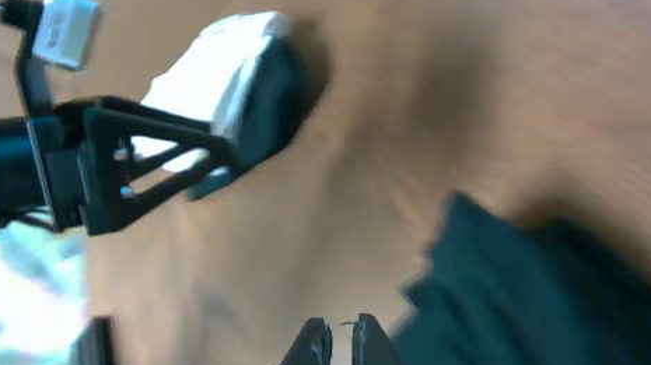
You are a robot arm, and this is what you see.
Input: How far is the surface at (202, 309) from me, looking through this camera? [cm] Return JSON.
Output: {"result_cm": 49.9}
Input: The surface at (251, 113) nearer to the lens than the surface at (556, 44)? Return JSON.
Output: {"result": false}
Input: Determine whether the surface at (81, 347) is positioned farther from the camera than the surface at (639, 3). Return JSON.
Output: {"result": true}
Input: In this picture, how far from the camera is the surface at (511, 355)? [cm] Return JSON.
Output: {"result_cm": 23.0}
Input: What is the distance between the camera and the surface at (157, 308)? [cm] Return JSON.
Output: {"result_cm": 55.9}
